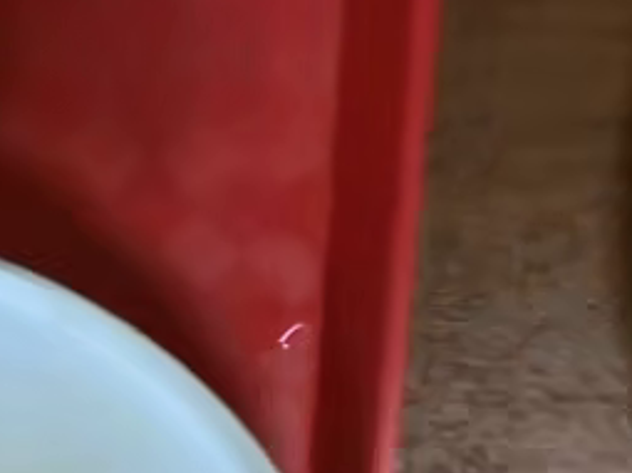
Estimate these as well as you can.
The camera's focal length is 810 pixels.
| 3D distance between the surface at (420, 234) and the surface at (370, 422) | 4.1 cm |
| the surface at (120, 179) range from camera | 16.2 cm |
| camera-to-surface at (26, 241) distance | 16.2 cm |
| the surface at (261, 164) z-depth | 16.5 cm |
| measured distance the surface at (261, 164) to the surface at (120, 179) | 2.9 cm |
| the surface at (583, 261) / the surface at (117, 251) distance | 9.9 cm |
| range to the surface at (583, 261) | 17.6 cm |
